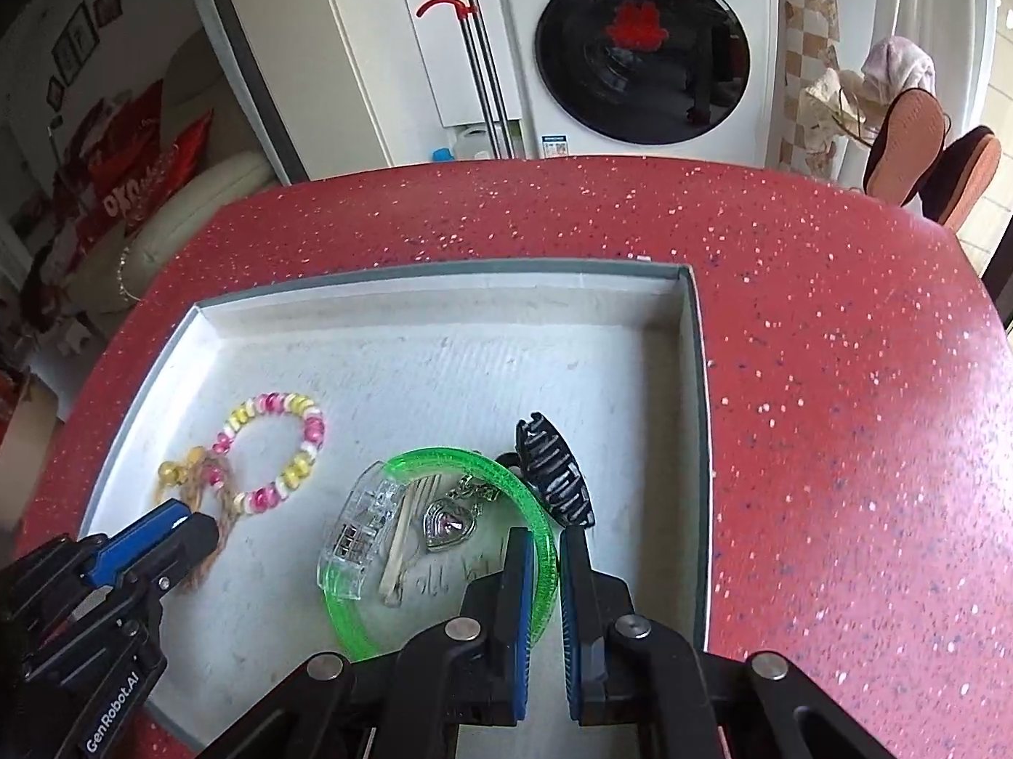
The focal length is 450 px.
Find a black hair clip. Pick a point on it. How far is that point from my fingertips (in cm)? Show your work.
Where the fingertips would meet: pixel (545, 552), depth: about 12.9 cm
Black hair clip: pixel (554, 475), depth: about 14.3 cm
Forward = object depth - fingertip depth = 14.3 - 12.9 = 1.4 cm
Right of the fingertips: about 0.3 cm
Down from the fingertips: about -2.2 cm
Straight-line distance = sqrt(forward^2 + right^2 + down^2) = sqrt(1.4^2 + 0.3^2 + (-2.2)^2) = 2.6 cm
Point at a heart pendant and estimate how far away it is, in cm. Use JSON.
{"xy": [449, 526], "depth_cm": 15.0}
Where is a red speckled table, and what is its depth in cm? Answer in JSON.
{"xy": [845, 406], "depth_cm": 15.6}
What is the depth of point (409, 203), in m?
0.287
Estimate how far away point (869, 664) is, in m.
0.105
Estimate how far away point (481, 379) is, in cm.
18.4
